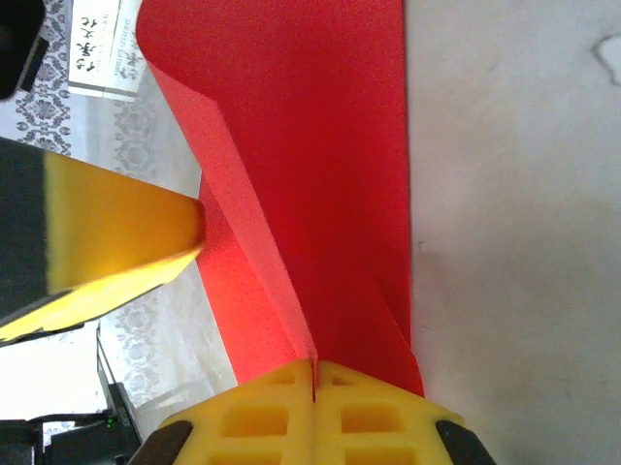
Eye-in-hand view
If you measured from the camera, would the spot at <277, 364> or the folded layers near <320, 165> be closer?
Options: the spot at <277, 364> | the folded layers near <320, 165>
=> the folded layers near <320, 165>
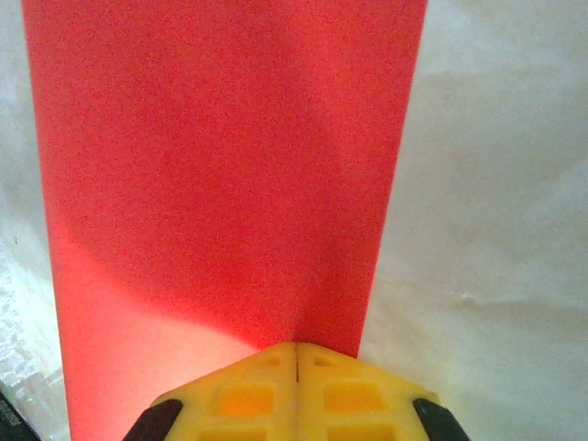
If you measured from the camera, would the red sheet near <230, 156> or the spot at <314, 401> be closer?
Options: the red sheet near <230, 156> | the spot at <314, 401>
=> the spot at <314, 401>
